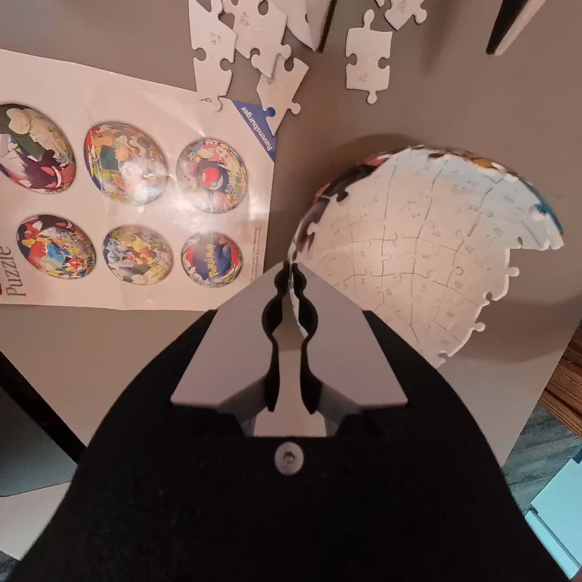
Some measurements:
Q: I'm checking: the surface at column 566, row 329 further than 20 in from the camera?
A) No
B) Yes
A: A
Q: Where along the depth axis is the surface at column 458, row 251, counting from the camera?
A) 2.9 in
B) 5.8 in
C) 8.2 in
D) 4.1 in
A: B
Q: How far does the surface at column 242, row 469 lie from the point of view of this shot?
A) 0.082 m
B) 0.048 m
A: B
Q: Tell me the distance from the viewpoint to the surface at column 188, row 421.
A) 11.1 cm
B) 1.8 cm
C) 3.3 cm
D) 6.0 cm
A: D
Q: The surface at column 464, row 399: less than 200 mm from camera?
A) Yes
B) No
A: B
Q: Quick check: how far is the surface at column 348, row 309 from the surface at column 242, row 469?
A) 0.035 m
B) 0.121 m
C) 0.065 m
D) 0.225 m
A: C
